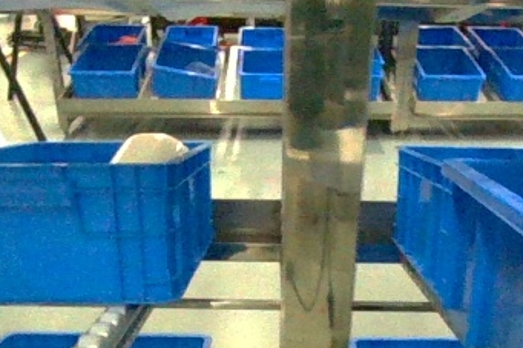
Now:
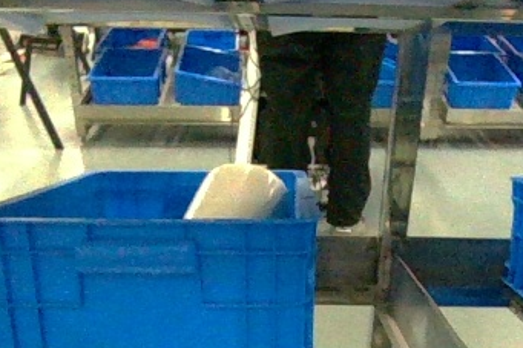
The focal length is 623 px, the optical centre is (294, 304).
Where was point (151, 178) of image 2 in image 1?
[78, 148]
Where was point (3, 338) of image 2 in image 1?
out of view
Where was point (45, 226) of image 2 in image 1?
out of view
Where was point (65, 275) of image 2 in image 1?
out of view
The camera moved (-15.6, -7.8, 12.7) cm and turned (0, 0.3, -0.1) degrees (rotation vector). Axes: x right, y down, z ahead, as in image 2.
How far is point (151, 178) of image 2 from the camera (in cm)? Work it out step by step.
In image 1: (78, 148)
Lens distortion: small
With the camera's turn undone = (78, 148) rotated by (0, -0.3, 0.1) degrees = (75, 147)
Disparity in x = 75 − 151 = -76 px
Pixels from centre = 75 − 294 = -219 px
Depth = (focal length × move right − pixels from centre × move ahead) / disparity = (623 × (-15.6) − (-219) × 12.7) / (-76) = (-9718.8 − (-2781.3)) / (-76) = -6937.5 / (-76) = 91.3 cm
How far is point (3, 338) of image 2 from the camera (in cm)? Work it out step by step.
In image 1: out of view, so can't triangulate
Estimated depth ≈ 56.7 cm
